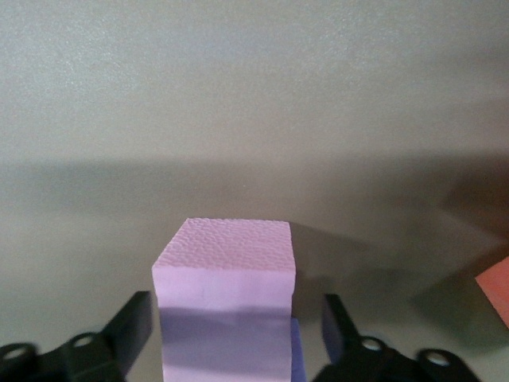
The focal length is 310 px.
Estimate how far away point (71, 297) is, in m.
0.19
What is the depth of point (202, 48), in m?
0.15
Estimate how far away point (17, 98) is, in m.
0.16
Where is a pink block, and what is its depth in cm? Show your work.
Pixel: (223, 274)
Edge pixels: (157, 300), (290, 300)
Size in the image = 290 - 157 = 133 px
True size ≈ 5.5 cm
Distance from the camera = focal length · true size / size in the image = 310 · 5.5 / 133 = 12.8 cm
